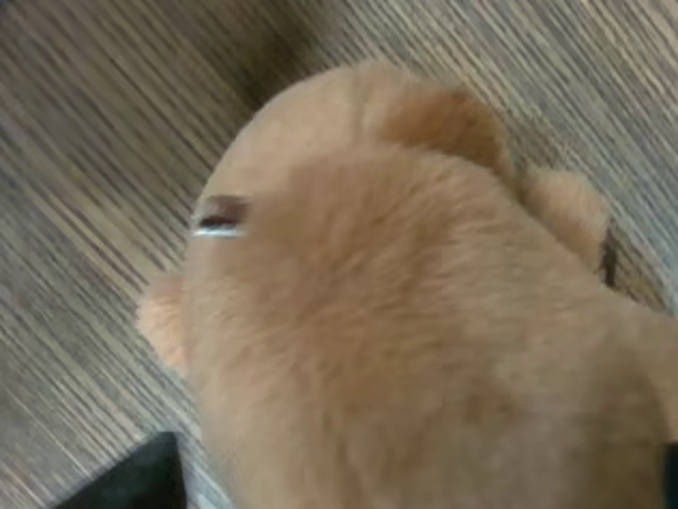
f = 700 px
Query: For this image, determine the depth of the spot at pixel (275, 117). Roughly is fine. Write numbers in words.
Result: Eleven centimetres
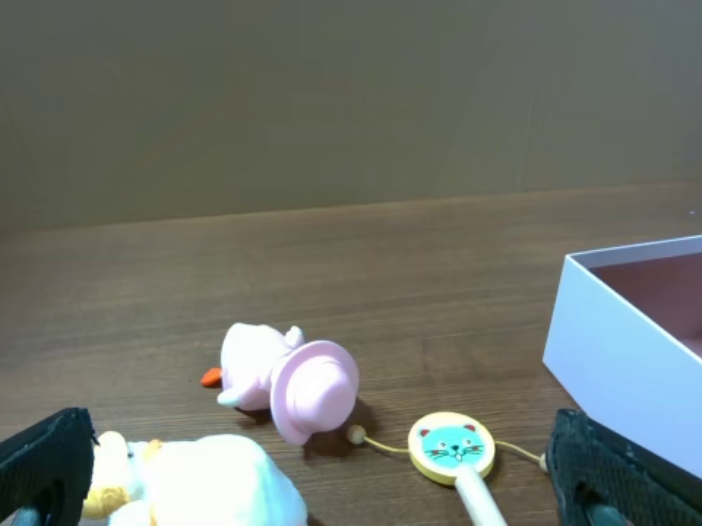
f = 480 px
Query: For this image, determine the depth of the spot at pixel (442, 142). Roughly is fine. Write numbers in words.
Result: Sixty centimetres
